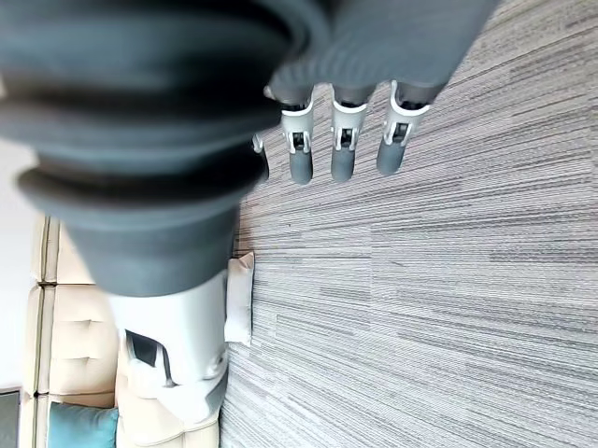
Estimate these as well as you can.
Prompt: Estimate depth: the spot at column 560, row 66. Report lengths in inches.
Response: Close to 20.1 inches.

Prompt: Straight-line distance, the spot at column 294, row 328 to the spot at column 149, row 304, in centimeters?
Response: They're about 99.0 centimeters apart.

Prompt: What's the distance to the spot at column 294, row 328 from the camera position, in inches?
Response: About 40.3 inches from the camera.

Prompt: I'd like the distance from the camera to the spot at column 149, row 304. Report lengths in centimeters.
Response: Approximately 8.2 centimeters.

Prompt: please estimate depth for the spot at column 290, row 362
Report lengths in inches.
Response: It's roughly 40.6 inches from the lens.

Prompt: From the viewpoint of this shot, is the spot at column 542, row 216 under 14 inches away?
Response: no

